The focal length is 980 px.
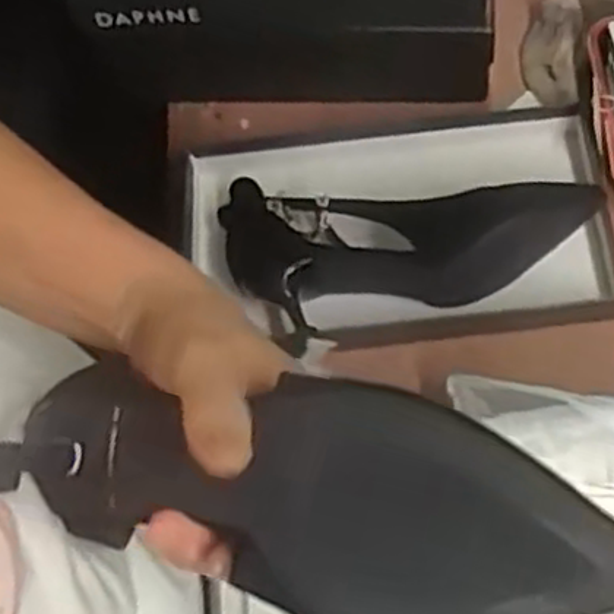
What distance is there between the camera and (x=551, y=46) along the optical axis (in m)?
0.750

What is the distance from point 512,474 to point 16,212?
0.756ft

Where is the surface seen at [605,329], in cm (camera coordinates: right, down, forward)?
(21.4, 1.7, 68.6)

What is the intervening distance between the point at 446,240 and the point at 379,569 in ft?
1.163

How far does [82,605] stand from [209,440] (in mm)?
111

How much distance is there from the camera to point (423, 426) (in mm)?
326

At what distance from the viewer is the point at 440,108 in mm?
754

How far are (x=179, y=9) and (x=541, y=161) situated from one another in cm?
30.0

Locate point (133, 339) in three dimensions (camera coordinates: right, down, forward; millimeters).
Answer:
(-69, 12, 416)

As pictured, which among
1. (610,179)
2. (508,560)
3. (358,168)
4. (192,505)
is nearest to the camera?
(508,560)

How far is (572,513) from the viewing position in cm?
31.8

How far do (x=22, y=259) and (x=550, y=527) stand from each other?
0.788 feet

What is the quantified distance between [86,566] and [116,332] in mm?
90

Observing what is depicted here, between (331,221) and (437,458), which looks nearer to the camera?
(437,458)

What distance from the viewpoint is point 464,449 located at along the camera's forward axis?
1.057 ft

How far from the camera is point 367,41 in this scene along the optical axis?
0.710 meters

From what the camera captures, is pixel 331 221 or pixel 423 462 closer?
pixel 423 462

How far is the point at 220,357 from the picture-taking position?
35.8cm

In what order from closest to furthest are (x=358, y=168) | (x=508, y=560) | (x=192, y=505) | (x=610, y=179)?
(x=508, y=560), (x=192, y=505), (x=610, y=179), (x=358, y=168)

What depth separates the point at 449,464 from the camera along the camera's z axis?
1.049ft

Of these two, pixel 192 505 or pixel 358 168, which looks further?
pixel 358 168

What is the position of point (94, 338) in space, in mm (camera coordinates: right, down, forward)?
(-88, 12, 430)

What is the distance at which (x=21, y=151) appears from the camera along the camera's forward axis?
1.444ft
